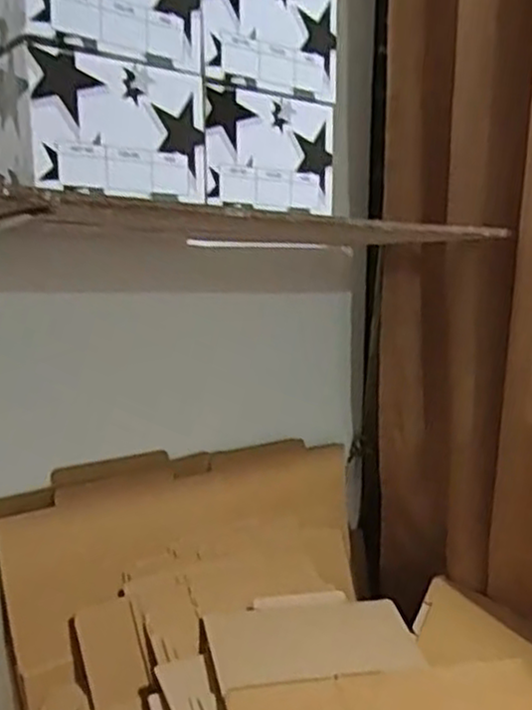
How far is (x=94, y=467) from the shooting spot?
36.57 inches

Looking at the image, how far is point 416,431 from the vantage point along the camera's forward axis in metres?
1.077

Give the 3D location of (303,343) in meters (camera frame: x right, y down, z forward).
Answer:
(0.055, -0.013, 1.098)

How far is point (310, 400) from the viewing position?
43.87 inches

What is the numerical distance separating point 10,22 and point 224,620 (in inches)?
27.00

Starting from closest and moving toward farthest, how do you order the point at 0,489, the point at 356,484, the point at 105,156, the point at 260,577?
the point at 105,156 → the point at 0,489 → the point at 260,577 → the point at 356,484

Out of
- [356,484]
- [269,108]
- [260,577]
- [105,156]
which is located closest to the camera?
[105,156]

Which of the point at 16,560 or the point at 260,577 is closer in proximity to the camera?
the point at 16,560

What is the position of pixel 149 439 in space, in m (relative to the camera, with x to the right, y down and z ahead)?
(-0.149, 0.110, 0.967)

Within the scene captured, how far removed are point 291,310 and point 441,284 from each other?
0.208 m

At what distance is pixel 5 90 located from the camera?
0.600 meters

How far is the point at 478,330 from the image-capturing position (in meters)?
0.948

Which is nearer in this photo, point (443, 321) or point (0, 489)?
point (0, 489)

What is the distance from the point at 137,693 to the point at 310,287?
592 millimetres

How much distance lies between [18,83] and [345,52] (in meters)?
0.633

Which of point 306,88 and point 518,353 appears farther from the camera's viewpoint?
point 518,353

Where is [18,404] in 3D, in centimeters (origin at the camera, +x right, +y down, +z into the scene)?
(-28.7, 6.0, 88.8)

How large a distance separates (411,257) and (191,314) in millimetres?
308

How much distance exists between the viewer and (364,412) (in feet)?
3.918

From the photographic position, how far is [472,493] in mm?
997

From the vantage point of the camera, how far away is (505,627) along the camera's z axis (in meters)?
0.962

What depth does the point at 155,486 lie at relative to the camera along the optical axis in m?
0.961

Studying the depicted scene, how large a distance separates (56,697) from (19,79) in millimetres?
655
